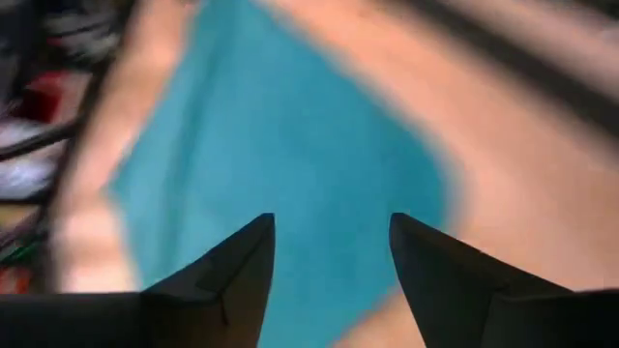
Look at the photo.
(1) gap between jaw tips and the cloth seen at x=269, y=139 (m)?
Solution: 0.227
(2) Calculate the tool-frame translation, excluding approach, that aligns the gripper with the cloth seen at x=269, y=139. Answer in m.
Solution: left by 0.050 and down by 0.024
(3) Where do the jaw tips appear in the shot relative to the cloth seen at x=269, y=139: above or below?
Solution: below
